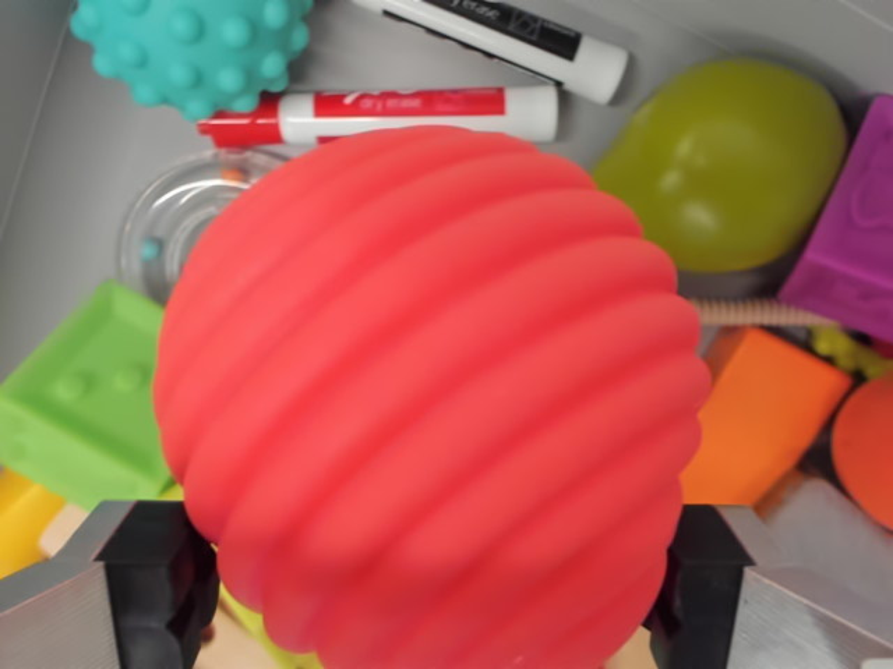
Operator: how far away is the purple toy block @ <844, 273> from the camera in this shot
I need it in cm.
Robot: I'd say 20.8cm.
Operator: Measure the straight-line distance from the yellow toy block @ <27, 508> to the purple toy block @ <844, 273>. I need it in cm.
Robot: approx 28.3cm
